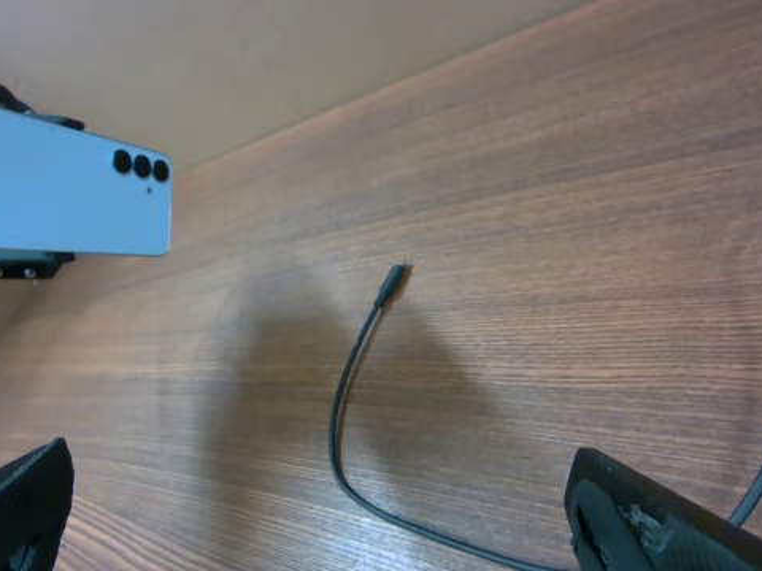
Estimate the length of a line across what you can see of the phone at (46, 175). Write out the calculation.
Actual size ≈ 6.8 cm
Endpoints: (44, 252), (49, 123)
Size in pixels = √((49 − 44)² + (252 − 123)²) = 129 px
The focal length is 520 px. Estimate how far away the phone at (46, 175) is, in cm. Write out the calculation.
Distance from the camera = focal length × actual size / size in pixels = 520 × 6.8 / 129 = 27.4 cm
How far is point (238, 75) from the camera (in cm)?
64.8
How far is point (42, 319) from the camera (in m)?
0.79
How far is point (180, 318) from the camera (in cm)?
53.2
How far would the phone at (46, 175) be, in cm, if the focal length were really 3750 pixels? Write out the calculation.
Distance from the camera = focal length × actual size / size in pixels = 3750 × 6.8 / 129 = 197.7 cm
